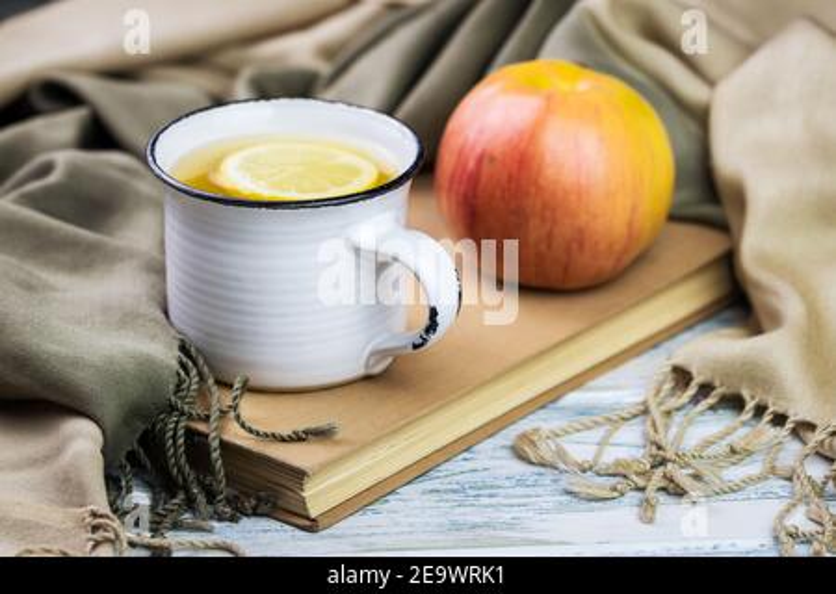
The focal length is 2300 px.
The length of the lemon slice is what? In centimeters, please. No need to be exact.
Roughly 5 centimetres
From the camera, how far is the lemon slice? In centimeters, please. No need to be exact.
Roughly 73 centimetres
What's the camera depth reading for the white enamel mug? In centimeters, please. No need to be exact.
Roughly 69 centimetres
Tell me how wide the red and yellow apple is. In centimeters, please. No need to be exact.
Roughly 8 centimetres
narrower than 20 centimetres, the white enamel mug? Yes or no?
Yes
